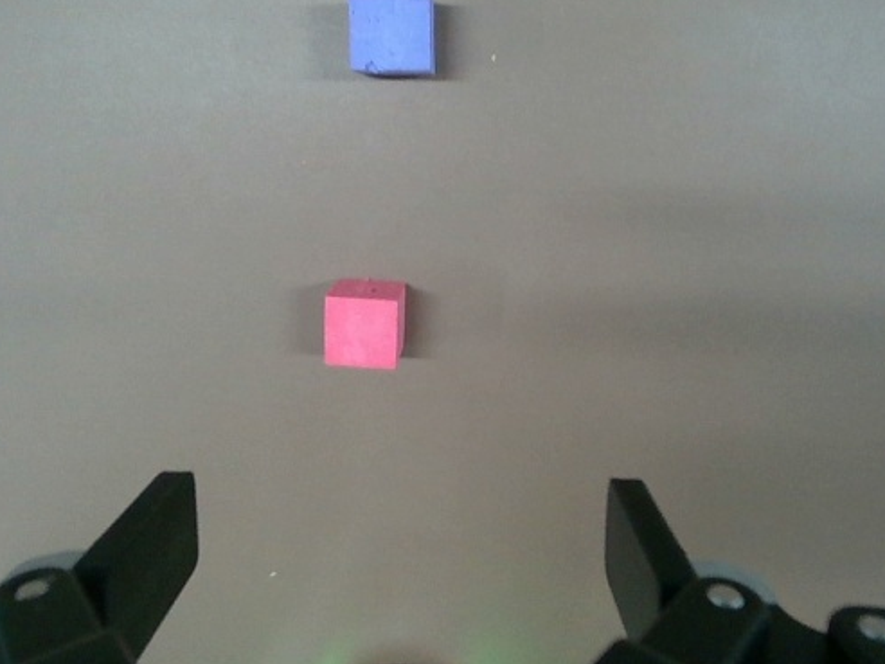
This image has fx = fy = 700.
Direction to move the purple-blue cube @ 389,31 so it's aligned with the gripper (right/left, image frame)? right
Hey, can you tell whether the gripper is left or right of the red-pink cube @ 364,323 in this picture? right
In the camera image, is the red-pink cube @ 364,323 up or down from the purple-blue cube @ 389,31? down
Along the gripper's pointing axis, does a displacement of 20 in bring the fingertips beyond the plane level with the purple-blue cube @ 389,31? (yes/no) yes
